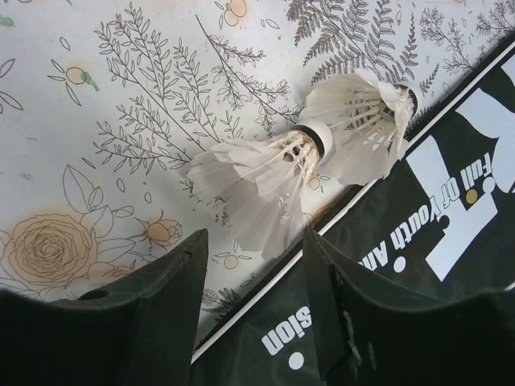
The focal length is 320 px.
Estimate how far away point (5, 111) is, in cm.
14.4
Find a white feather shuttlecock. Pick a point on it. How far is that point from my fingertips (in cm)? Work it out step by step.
Where the fingertips would meet: pixel (254, 237), depth ≈ 14.9 cm
White feather shuttlecock: pixel (367, 112), depth ≈ 17.9 cm
Forward = object depth - fingertip depth = 17.9 - 14.9 = 3.0 cm
Right of the fingertips ≈ 6.4 cm
Down from the fingertips ≈ -6.7 cm
Straight-line distance = √(forward² + right² + down²) = √(3.0² + 6.4² + (-6.7)²) = 9.7 cm
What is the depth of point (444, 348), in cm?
4.1
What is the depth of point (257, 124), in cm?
19.2
